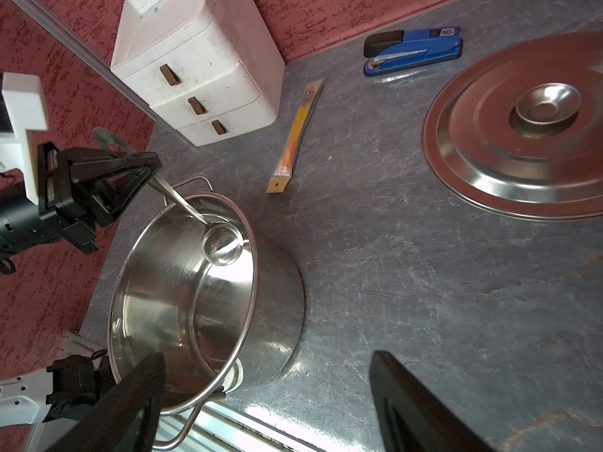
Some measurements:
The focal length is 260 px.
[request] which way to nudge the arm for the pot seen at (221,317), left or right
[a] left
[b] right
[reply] a
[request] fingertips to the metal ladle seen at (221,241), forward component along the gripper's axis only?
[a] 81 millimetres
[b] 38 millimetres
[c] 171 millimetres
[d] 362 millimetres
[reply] d
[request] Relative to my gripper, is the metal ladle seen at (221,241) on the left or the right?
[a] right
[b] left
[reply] b
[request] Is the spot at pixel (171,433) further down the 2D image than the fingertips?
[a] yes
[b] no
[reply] a
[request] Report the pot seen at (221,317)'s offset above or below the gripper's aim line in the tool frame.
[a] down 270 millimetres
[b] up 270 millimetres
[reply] a
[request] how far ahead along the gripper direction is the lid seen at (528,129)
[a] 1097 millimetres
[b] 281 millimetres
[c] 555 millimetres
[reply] b
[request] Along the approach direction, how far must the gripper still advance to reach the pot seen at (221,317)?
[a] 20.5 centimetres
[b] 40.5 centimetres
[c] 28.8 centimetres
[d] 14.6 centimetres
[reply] c
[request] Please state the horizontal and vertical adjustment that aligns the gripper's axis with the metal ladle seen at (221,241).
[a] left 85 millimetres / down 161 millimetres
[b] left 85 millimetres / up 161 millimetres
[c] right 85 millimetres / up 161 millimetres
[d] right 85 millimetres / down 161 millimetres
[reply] a
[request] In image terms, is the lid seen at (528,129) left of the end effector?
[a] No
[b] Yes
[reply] a
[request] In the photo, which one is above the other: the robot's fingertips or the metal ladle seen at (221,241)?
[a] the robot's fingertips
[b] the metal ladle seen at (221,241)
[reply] b
